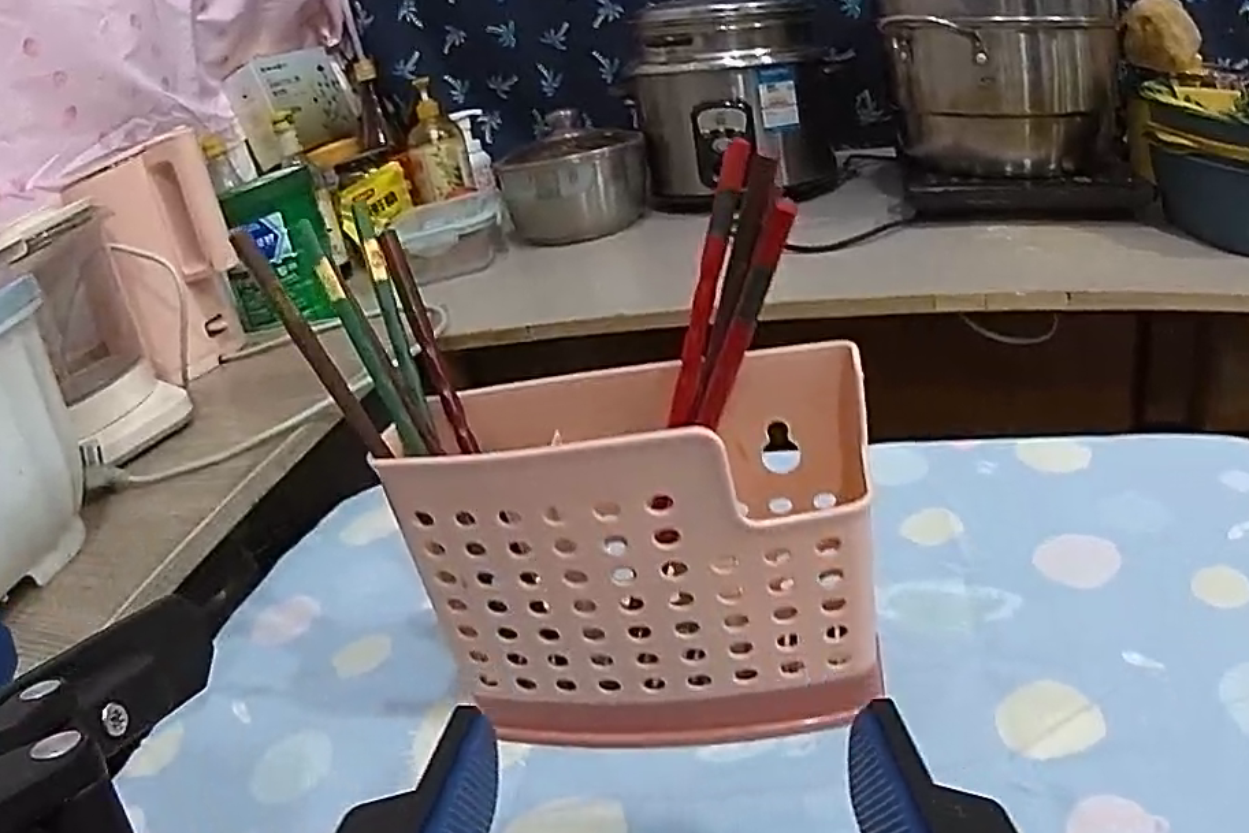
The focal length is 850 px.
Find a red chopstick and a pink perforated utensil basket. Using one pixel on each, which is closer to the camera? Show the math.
Red chopstick: at (785, 212), depth ~ 24.0 cm
Pink perforated utensil basket: at (625, 582), depth ~ 31.6 cm
Comparison: 24.0 < 31.6
Closer: red chopstick
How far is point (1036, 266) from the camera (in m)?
0.692
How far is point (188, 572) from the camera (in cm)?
46.6
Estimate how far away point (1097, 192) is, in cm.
76.8
